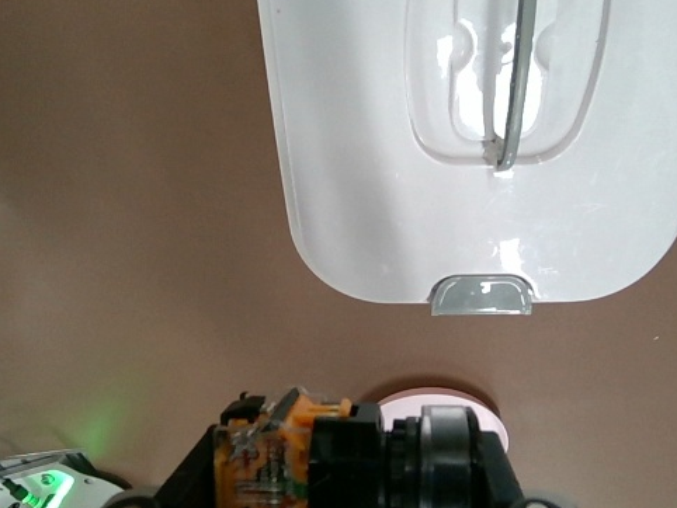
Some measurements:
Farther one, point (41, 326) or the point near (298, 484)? point (41, 326)
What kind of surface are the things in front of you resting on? They are on a plain, smooth brown surface.
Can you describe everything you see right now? A glossy white lid or container with rounded corners, a grey handle and a grey tab sits at the upper right on a brown surface. Below it, a black mechanism with orange and clear parts partly covers a round, pale pink object. At the lower left, part of a white device glows green.
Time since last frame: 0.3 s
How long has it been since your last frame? It has been 0.3 seconds since my last frame.
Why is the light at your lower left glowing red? It's glowing green, not red.
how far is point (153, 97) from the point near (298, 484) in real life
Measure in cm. 39.6 centimetres
